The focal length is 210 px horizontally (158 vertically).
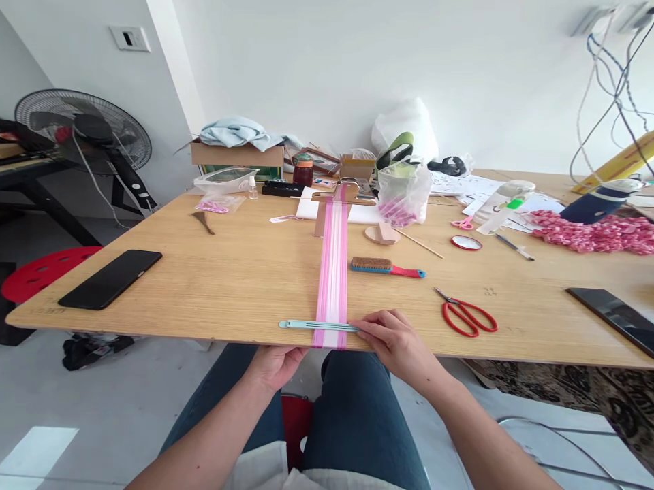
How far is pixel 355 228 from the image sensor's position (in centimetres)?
62.0

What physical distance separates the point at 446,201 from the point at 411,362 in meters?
0.786

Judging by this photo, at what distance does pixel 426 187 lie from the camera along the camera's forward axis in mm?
572

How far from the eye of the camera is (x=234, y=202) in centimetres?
66.9

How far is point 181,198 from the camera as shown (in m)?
0.665

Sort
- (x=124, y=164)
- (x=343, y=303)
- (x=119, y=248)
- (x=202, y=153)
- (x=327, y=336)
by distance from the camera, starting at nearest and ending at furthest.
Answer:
(x=327, y=336), (x=343, y=303), (x=119, y=248), (x=202, y=153), (x=124, y=164)

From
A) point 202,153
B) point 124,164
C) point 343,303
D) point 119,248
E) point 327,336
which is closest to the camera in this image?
point 327,336

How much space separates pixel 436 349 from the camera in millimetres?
344

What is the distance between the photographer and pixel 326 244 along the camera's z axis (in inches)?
16.72

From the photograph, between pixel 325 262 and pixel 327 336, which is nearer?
pixel 327 336

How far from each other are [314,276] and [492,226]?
22.66 inches

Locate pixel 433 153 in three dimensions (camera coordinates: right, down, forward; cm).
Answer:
(51.8, -59.6, 110.5)

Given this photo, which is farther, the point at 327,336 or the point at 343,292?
the point at 343,292

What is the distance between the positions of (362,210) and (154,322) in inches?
24.16

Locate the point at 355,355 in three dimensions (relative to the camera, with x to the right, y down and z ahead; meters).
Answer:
(0.069, 0.367, 0.545)

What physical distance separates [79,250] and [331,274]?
1217 mm

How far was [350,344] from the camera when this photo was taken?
13.02 inches

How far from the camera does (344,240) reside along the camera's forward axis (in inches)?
17.04

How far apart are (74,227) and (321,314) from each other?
148.3cm

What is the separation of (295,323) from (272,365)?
0.268ft

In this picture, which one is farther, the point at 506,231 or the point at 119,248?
the point at 506,231

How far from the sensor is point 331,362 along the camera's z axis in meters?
0.566

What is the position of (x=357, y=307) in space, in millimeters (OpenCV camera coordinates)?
(54, 151, 395)
